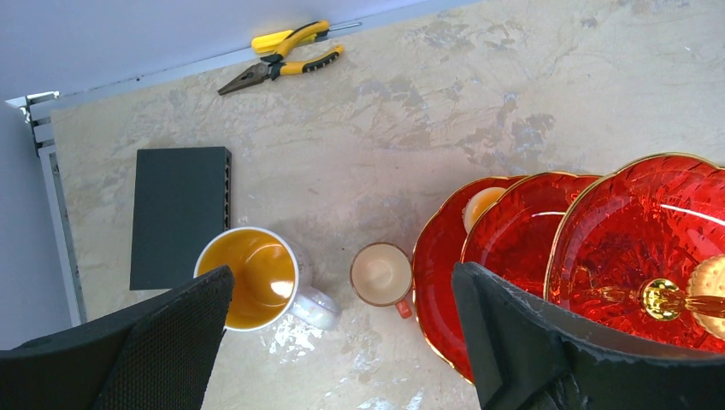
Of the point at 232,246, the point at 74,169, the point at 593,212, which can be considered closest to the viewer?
the point at 593,212

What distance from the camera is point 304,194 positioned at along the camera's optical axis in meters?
0.440

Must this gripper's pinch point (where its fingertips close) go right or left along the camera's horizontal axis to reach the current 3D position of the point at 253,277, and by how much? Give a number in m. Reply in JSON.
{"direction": "left", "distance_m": 0.115}

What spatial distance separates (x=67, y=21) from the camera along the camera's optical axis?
0.377 m

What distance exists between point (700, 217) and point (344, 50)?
402 millimetres

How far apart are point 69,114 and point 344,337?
1.413 ft

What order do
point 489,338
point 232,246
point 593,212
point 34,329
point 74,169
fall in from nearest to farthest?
point 489,338
point 593,212
point 232,246
point 34,329
point 74,169

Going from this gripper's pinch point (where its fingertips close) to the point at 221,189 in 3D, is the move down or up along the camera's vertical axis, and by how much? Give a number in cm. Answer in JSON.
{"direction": "up", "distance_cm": 4.7}

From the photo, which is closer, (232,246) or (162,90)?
(232,246)

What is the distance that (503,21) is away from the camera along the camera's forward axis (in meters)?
0.486

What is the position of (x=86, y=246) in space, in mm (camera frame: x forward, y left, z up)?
(422, 326, -44)

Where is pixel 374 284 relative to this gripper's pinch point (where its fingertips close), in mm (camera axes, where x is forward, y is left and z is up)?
(225, -15, -52)

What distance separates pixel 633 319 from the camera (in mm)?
208

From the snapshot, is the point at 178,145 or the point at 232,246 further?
the point at 178,145

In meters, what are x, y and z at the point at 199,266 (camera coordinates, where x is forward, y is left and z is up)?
(0.306, 0.141, -0.048)

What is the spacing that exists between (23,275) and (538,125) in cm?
62.3

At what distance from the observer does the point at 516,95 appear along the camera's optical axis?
469 mm

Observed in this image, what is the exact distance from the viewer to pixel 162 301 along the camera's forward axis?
10.2cm

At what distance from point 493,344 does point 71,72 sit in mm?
555

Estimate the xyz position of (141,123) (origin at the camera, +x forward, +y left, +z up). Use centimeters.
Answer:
(44.7, 27.8, 10.5)

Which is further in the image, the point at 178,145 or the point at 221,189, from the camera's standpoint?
the point at 178,145

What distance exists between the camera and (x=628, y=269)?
0.683 feet

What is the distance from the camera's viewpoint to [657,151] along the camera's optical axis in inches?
18.25

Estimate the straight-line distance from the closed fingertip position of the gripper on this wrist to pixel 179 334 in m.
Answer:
0.064

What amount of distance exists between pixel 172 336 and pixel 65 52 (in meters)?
0.474

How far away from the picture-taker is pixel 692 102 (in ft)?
1.562

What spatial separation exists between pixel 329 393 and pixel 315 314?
0.476 ft
